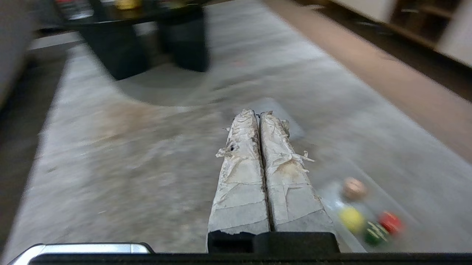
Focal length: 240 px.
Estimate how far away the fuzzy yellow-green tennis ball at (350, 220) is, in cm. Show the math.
Real size ≈ 5.7 cm
Endpoints: (345, 226), (359, 212)
Apparent size = √((359 − 345)² + (226 − 212)²) = 20 px
Depth = focal length × real size ÷ apparent size = 240 × 5.7 ÷ 20 = 68.4 cm
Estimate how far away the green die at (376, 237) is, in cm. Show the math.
Real size ≈ 6.0 cm
Endpoints: (375, 246), (379, 224)
Apparent size = √((379 − 375)² + (246 − 224)²) = 22 px
Depth = focal length × real size ÷ apparent size = 240 × 6.0 ÷ 22 = 65.5 cm
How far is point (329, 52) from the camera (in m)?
1.408
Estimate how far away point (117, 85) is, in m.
1.316
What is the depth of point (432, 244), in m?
0.655
